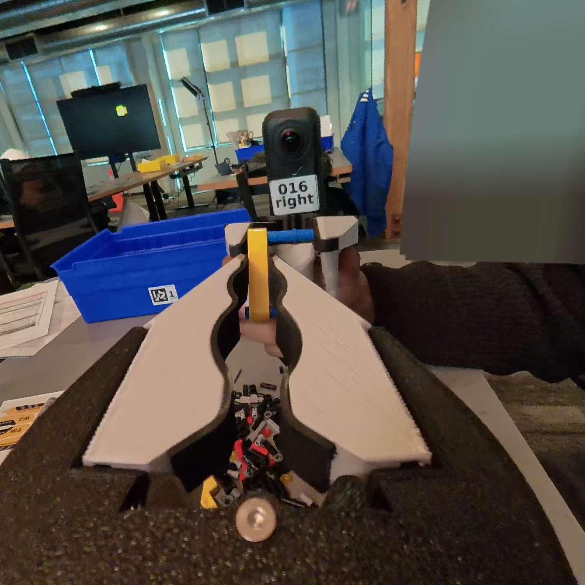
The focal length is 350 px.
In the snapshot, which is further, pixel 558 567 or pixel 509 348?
pixel 509 348

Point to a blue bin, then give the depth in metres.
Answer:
(148, 266), 0.482 metres

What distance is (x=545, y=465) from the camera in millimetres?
394

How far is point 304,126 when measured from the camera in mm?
271

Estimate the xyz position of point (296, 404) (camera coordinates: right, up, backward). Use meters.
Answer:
(0.000, -0.024, -0.074)

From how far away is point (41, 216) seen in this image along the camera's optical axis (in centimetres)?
181.1

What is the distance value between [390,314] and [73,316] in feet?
1.622

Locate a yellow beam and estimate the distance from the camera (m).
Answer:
(257, 275), 0.138 m

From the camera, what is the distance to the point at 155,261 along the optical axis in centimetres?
48.0

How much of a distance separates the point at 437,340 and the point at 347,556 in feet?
1.119

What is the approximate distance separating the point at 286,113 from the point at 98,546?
0.922ft

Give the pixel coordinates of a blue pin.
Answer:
(290, 236)

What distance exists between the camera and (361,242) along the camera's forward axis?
2.965m

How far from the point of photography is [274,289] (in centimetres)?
12.8

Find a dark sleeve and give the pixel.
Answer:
[498,311]

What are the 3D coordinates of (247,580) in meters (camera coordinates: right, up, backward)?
(-0.006, -0.037, -0.045)

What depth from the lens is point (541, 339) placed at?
34.6 centimetres

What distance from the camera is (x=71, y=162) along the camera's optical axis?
6.228 feet

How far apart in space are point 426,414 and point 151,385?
59mm
